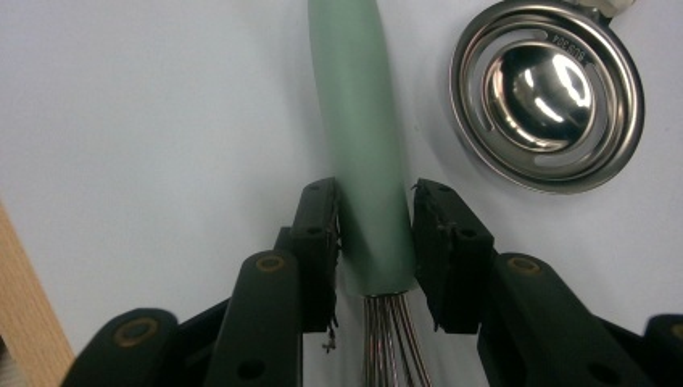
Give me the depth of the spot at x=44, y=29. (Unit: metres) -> 0.119 metres
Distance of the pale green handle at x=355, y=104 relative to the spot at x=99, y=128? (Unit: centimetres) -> 9.0 centimetres
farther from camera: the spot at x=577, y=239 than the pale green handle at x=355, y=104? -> yes
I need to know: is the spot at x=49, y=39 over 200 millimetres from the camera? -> no
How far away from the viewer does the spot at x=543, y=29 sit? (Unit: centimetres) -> 13.1 centimetres
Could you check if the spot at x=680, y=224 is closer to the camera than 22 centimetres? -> yes
